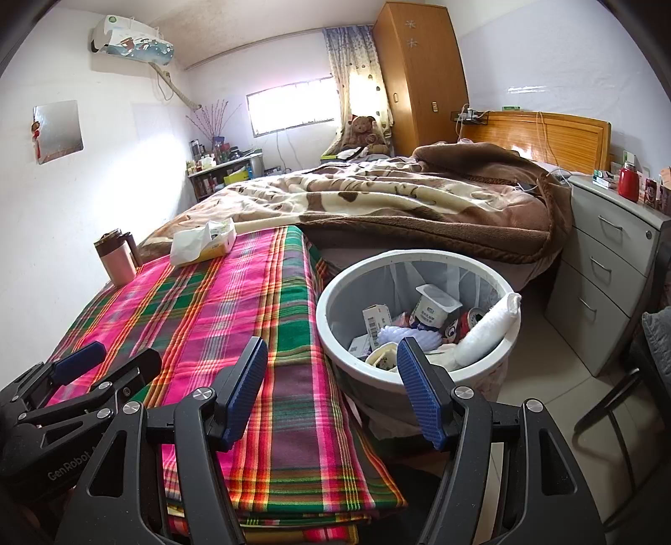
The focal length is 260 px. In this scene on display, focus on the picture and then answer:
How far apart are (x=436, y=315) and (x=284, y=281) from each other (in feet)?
0.739

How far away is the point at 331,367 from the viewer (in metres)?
0.245

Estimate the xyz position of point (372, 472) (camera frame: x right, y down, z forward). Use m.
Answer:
(0.037, 0.166, 0.173)

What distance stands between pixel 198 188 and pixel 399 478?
286.1 cm

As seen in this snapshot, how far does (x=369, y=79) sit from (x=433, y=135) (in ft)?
3.455

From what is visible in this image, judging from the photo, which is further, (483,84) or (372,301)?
(483,84)

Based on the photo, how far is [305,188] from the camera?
120.1 centimetres

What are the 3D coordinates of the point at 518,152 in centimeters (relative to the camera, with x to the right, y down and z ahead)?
(115.4, -76.8, 112.2)

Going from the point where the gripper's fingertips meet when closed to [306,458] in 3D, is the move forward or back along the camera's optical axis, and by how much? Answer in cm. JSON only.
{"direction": "forward", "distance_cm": 2.4}

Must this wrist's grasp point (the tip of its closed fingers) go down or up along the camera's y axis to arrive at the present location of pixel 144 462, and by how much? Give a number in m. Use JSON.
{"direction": "down", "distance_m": 0.018}

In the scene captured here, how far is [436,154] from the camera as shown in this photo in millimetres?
1075

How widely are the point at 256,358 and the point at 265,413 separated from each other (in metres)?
0.121

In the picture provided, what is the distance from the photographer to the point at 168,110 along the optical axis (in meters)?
1.786

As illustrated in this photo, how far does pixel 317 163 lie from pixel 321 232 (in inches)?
92.81

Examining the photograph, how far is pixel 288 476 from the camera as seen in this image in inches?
5.56

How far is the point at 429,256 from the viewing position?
370 millimetres

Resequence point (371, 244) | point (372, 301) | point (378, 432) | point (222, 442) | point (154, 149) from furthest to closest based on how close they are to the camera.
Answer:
point (154, 149), point (371, 244), point (372, 301), point (378, 432), point (222, 442)

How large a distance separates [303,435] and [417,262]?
0.979 ft

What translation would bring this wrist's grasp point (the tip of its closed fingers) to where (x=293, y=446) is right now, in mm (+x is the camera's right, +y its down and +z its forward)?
(-28, 90, 34)

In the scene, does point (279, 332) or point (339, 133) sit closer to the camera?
point (279, 332)

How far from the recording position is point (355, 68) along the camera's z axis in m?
2.060

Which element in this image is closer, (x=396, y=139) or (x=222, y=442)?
(x=222, y=442)

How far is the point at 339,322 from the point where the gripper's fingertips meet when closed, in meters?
0.204

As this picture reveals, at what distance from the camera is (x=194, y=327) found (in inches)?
12.33

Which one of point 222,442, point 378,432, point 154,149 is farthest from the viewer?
point 154,149

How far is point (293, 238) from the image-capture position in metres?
0.522

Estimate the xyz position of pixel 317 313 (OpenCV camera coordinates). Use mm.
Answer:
(-13, 41, 296)
